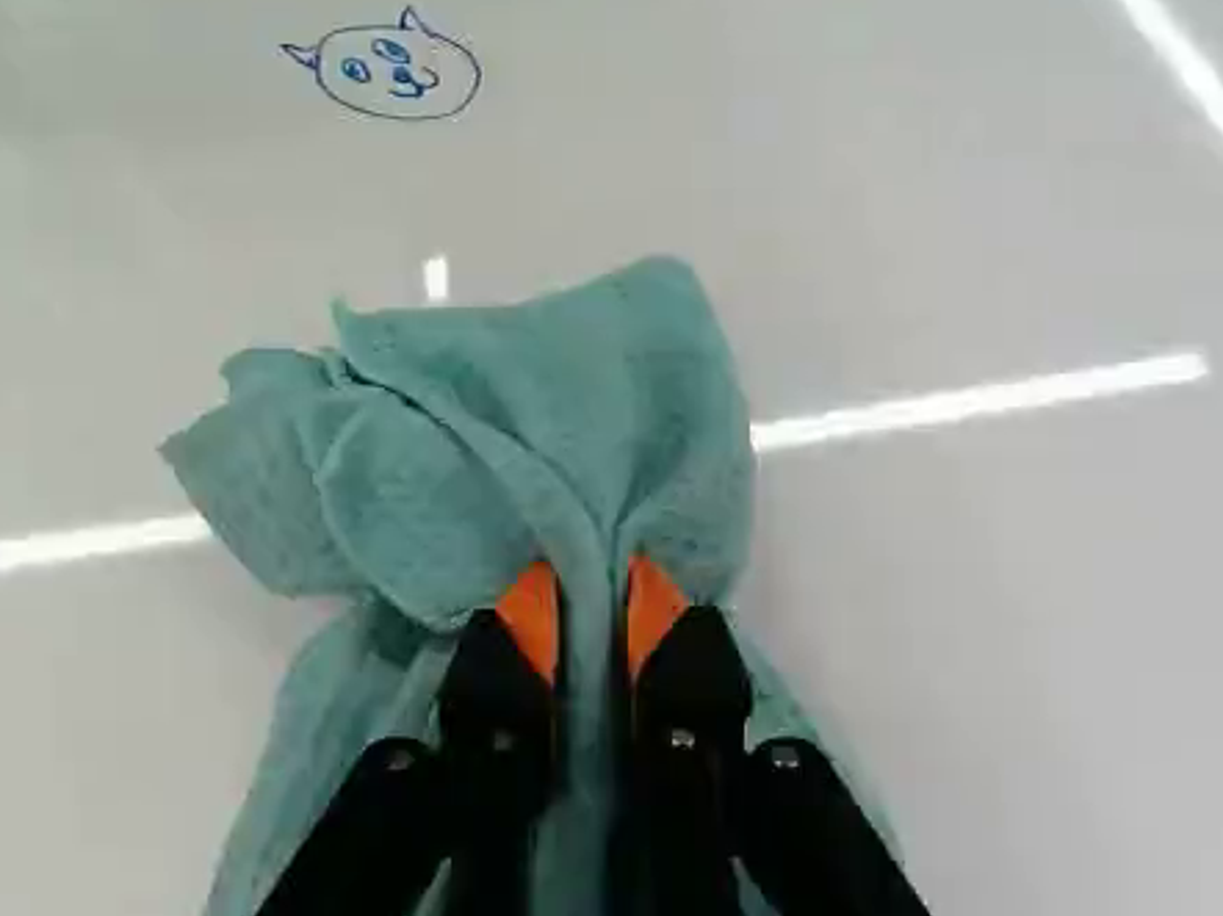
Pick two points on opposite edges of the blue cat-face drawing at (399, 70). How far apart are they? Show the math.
True span ≈ 7.2 cm
Opposite edges: (326, 93), (466, 49)
Span in the image = √((466 - 326)² + (93 - 49)²) = 147 px
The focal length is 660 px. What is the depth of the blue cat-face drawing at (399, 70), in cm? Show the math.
Distance = focal length · true span / span in the image = 660 · 7.2 / 147 = 32.3 cm
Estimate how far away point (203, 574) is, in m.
0.219
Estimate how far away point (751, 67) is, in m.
0.321
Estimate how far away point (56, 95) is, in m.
0.317
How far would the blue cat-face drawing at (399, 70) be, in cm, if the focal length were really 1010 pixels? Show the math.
Distance = focal length · true span / span in the image = 1010 · 7.2 / 147 = 49.5 cm
